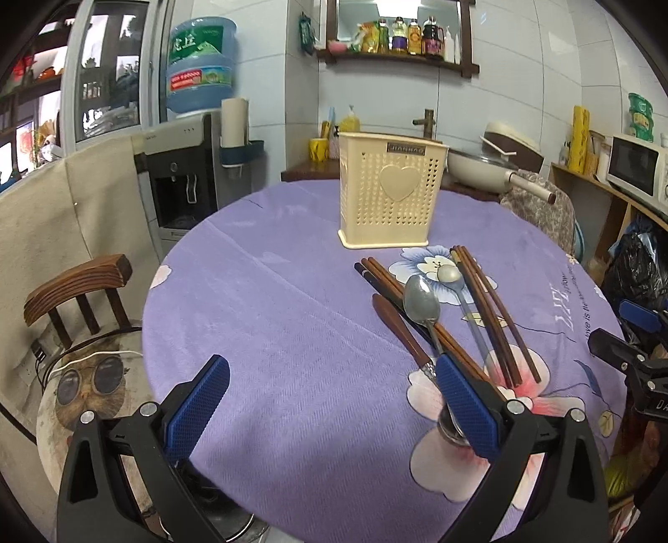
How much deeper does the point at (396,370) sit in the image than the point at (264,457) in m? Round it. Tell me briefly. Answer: Estimated 0.06m.
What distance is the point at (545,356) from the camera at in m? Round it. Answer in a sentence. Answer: The camera is 0.18m from the point at (545,356).
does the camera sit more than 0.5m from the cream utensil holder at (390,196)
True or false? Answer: False
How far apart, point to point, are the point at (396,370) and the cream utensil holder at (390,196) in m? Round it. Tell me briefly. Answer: Around 0.22m, point to point.
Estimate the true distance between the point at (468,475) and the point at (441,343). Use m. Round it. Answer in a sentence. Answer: It comes to 0.12m.
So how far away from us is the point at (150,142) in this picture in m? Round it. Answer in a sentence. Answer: I'd say 0.64m.
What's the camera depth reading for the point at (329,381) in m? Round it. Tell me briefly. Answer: Somewhere near 0.18m.
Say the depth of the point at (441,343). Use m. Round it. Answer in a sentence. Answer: The depth is 0.21m.
